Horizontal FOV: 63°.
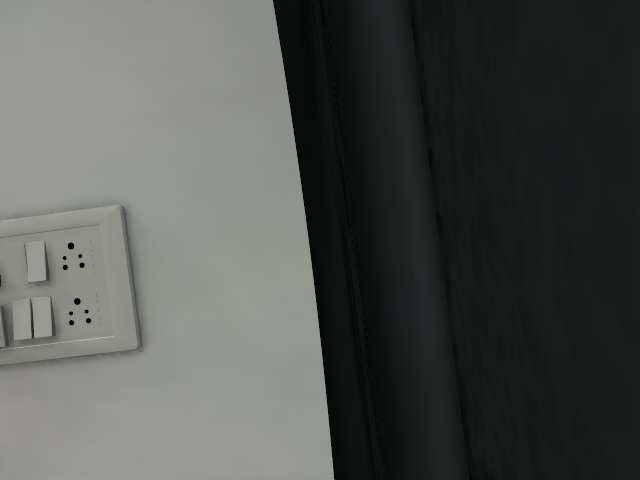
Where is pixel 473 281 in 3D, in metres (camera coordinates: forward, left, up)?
(0.469, -0.139, -0.037)

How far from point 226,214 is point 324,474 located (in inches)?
11.63

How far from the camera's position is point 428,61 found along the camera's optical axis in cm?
55.4

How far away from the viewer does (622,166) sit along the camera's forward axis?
188mm

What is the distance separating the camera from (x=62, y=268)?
55.9 cm

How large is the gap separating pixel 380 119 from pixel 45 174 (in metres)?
0.39

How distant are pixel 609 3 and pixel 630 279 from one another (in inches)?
3.91

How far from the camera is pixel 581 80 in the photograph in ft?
0.69

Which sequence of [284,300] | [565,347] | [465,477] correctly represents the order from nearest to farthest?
[565,347] < [284,300] < [465,477]

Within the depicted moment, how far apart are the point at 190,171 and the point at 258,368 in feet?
0.73

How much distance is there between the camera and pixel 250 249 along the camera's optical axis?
55.3 cm

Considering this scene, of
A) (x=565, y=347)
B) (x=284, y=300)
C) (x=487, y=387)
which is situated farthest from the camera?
(x=284, y=300)

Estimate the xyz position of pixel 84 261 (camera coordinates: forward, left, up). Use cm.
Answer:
(55.7, 25.3, -2.3)

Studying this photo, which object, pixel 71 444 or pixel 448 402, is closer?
pixel 71 444

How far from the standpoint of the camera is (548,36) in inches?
9.38

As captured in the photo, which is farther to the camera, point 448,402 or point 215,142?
point 448,402

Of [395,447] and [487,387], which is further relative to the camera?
[395,447]

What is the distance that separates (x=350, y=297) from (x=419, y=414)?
0.62 m

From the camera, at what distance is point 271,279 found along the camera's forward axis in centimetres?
55.2

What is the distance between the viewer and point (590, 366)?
0.24 meters

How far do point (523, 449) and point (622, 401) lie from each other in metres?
0.18

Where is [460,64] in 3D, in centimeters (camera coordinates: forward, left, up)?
(41.4, -11.2, 14.0)

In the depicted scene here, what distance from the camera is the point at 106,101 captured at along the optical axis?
56.2cm
